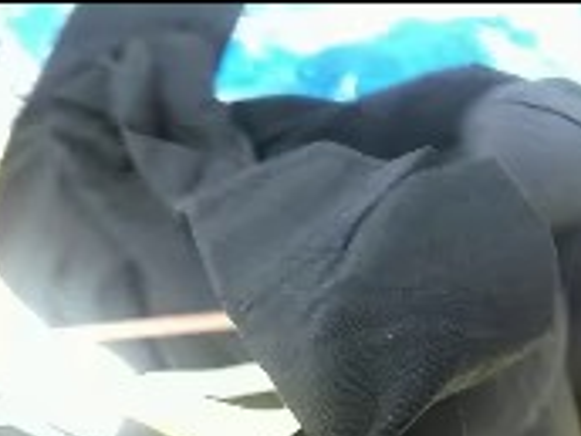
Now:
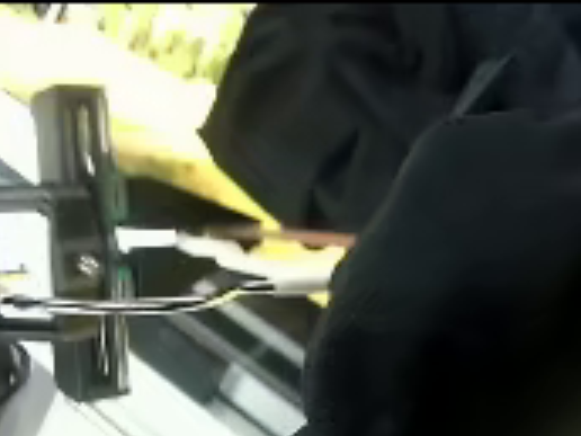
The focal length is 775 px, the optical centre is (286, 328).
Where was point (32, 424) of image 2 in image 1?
out of view
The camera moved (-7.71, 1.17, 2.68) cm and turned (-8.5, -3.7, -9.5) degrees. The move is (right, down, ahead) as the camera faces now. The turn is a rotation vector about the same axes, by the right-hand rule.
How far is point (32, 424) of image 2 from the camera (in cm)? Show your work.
Same point in image 1: out of view, so can't triangulate
Depth by eye ≈ 75.6 cm
